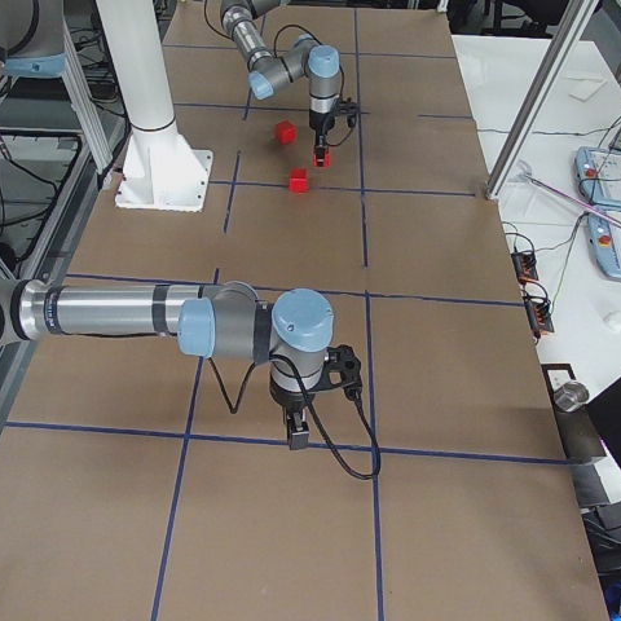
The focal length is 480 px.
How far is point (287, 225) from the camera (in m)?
1.380
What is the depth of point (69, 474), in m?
0.978
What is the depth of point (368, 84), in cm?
179.9
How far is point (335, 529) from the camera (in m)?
0.918
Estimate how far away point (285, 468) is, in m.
0.984
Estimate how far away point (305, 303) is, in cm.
58.4
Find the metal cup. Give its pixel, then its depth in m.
(568, 397), 1.085 m
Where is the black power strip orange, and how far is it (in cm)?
(524, 263), 138.7 cm
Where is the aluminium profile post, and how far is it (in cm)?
(573, 20), 102.0 cm
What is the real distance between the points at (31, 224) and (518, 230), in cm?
216.6
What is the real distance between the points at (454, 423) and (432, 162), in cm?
88.7
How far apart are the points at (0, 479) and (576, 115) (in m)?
2.238
